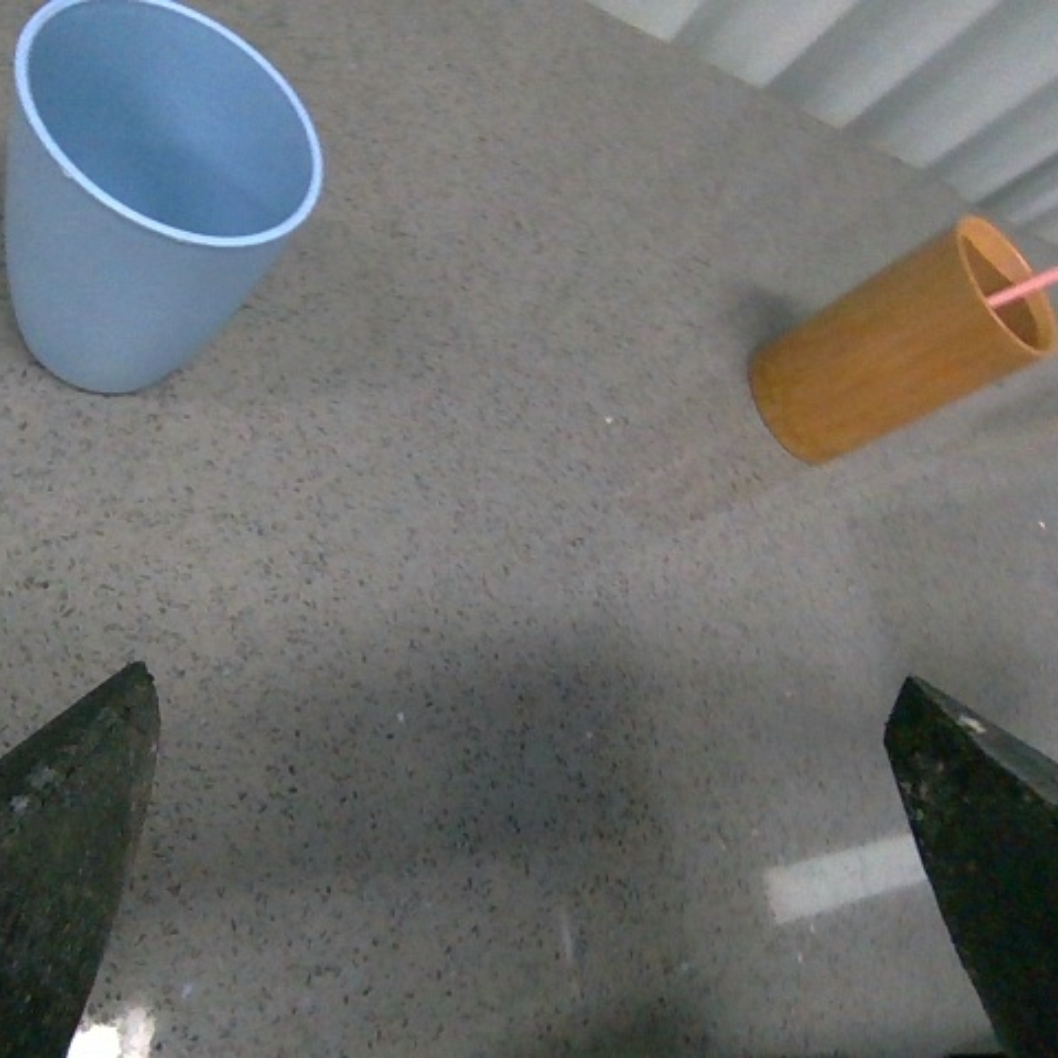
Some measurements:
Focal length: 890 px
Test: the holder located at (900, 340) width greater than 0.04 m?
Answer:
Yes
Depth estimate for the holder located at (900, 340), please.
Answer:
Roughly 42.9 cm
